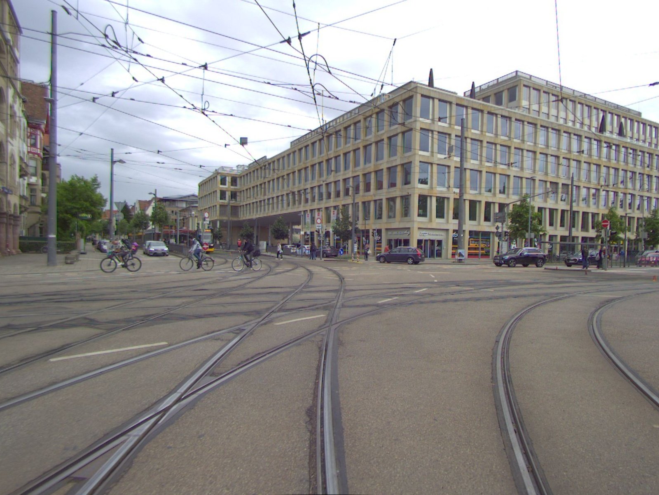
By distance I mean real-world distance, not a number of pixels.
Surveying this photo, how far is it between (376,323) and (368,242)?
1848 inches

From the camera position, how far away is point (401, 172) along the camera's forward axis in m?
49.7

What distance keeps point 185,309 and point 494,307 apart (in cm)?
743

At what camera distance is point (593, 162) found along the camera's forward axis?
65.7 meters

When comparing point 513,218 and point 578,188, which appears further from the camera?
point 578,188

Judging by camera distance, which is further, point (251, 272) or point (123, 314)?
point (251, 272)

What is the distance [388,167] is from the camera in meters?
52.0

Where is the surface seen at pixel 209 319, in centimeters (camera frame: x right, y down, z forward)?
(-235, 136, 791)

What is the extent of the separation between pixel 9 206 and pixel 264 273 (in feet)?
82.0

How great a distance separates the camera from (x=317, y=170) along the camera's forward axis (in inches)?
2704

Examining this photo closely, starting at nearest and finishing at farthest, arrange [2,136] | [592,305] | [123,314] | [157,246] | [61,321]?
[61,321] < [123,314] < [592,305] < [2,136] < [157,246]

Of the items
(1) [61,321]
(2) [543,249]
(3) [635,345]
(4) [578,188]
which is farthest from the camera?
(4) [578,188]

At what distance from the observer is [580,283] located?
17.3 metres

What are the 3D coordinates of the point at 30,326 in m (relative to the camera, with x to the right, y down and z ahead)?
(-5.05, 1.29, 6.80)

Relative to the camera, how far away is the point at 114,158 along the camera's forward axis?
113 feet

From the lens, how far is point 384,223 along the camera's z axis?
169ft

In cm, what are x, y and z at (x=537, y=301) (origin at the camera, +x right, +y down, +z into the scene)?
(589, 148, 1156)

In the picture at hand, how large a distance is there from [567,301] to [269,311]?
8496 mm

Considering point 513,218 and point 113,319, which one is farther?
point 513,218

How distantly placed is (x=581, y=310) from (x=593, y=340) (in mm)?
3688

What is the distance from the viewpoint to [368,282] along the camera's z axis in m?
15.6

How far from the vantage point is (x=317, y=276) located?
58.8ft

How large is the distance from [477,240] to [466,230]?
2733 millimetres
